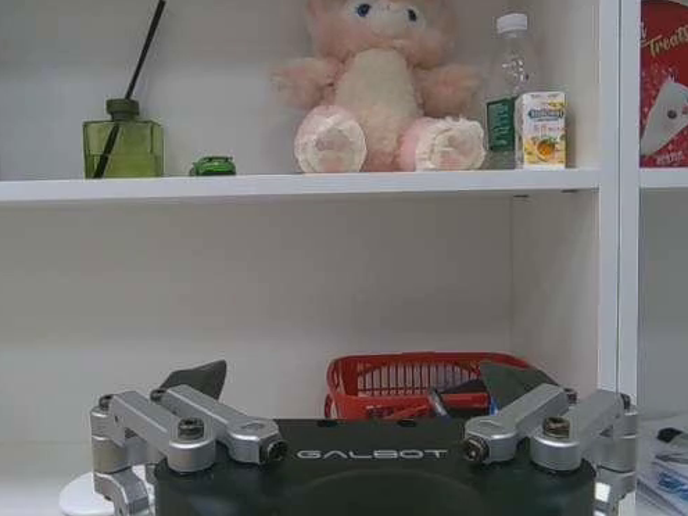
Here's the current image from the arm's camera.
Input: From this vantage point, how far off is the spot at [505, 214] in m? Just the number.
Output: 0.744
Input: What distance is the spot at [75, 36] from the camera at in m? Just the number.
Output: 0.701
Input: What's the depth to the spot at [237, 13] in m? Just the number.
Output: 0.707
Input: Need depth of the spot at [448, 32] from the camera. [m] Just the number.
Output: 0.669
